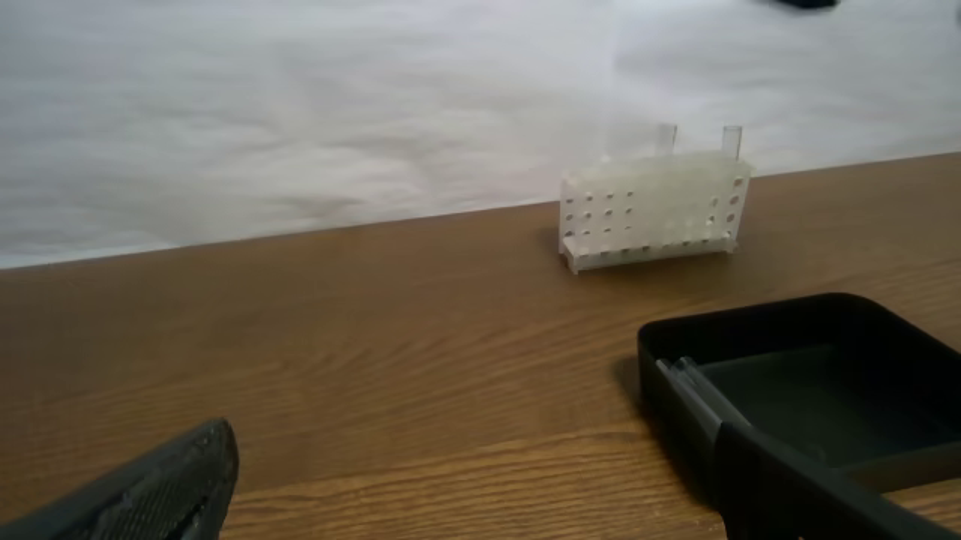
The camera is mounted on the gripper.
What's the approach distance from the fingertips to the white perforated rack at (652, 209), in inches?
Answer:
15.2 in
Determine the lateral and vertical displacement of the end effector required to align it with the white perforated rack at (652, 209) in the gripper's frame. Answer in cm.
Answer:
right: 16.6 cm, down: 8.1 cm
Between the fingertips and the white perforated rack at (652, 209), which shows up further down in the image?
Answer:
the fingertips
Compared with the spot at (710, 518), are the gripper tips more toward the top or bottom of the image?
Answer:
top
